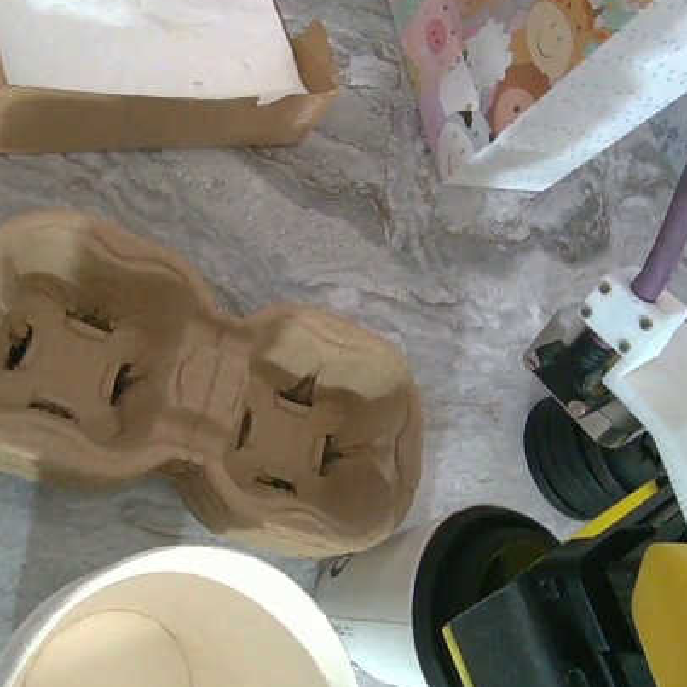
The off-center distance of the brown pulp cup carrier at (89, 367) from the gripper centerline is 97 millimeters left.
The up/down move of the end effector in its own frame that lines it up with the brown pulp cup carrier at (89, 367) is 76 millimeters down.
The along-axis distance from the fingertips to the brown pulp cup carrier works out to 199 millimeters.
